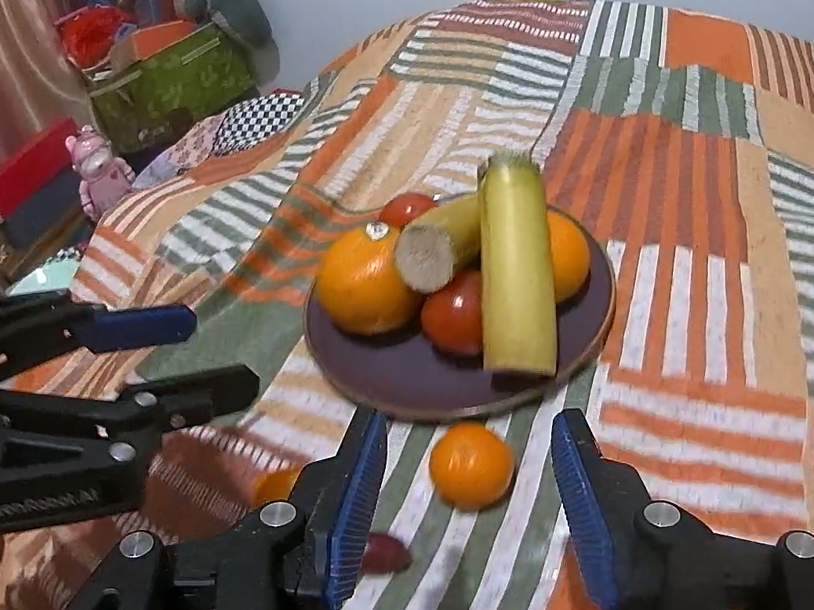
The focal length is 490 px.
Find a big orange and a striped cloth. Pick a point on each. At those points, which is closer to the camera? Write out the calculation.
Big orange: pixel (359, 286), depth ~ 26.4 cm
Striped cloth: pixel (777, 382), depth ~ 22.4 cm
Compare the depths: 22.4 < 26.4
Closer to the camera: striped cloth
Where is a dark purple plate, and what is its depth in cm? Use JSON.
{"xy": [398, 372], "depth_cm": 27.1}
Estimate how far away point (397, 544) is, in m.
0.190
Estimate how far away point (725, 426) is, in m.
0.217
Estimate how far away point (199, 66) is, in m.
1.253
